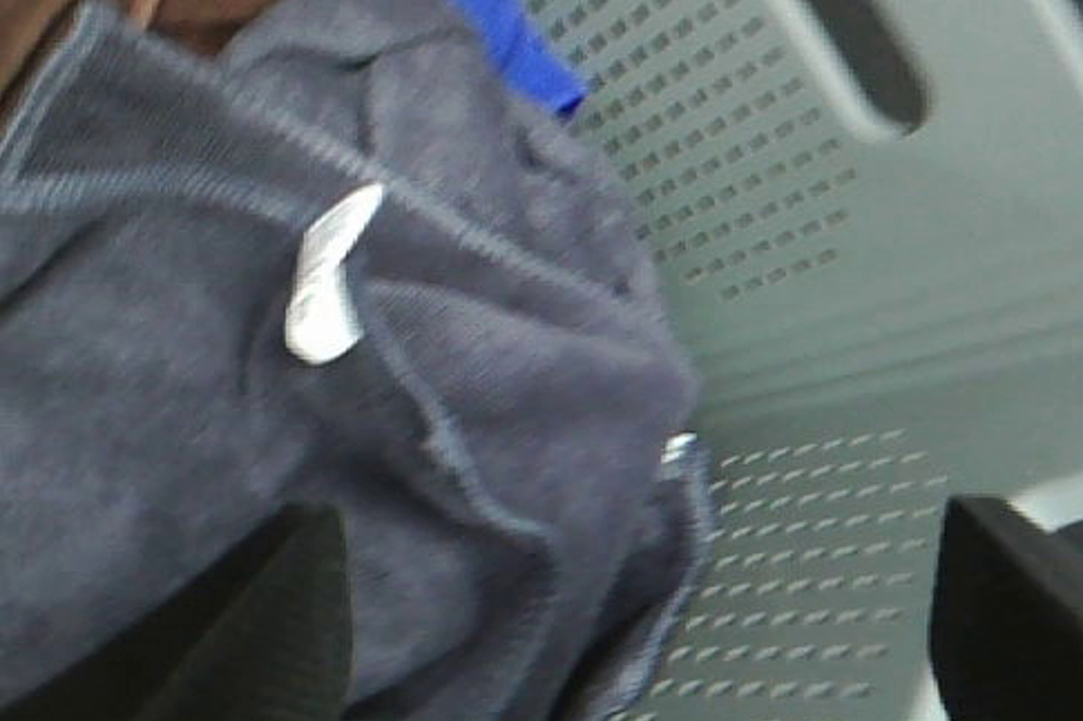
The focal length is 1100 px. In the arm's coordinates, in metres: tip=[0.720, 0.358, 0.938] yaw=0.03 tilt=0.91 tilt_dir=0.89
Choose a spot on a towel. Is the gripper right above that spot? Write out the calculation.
Towel: pixel (177, 474)
Where the gripper would land: (182, 589)
Gap right in the picture ≈ -0.003 m
Gap up in the picture ≈ 0.022 m
Picture right, in the arm's axes = (cos(yaw), sin(yaw)) = (cos(0.03), sin(0.03)) = (1.000, 0.030)
Picture up, in the arm's axes = (-sin(yaw), cos(yaw)) = (-0.030, 1.000)
Move = gap right × picture right + gap up × picture up = -0.003 × (1.000, 0.030) + 0.022 × (-0.030, 1.000) = (-0.004, 0.022) m
New position = tip + move = (0.720, 0.358) + (-0.004, 0.022) = (0.716, 0.380) m
Length of the move = √((-0.004)² + 0.022²) = 0.022 m
Lined up (within 0.02 m)? 0.022 ≥ 0.02, so no
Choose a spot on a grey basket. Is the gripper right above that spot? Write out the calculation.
Grey basket: pixel (867, 251)
Where the gripper would land: (182, 589)
Gap right in the picture ≈ 0.176 m
Gap up in the picture ≈ 0.100 m
Picture right, in the arm's axes = (cos(yaw), sin(yaw)) = (cos(0.03), sin(0.03)) = (1.000, 0.030)
Picture up, in the arm's axes = (-sin(yaw), cos(yaw)) = (-0.030, 1.000)
Move = gap right × picture right + gap up × picture up = 0.176 × (1.000, 0.030) + 0.100 × (-0.030, 1.000) = (0.173, 0.105) m
New position = tip + move = (0.720, 0.358) + (0.173, 0.105) = (0.893, 0.463) m
Length of the move = √(0.173² + 0.105²) = 0.202 m
Lined up (within 0.02 m)? 0.202 ≥ 0.02, so no
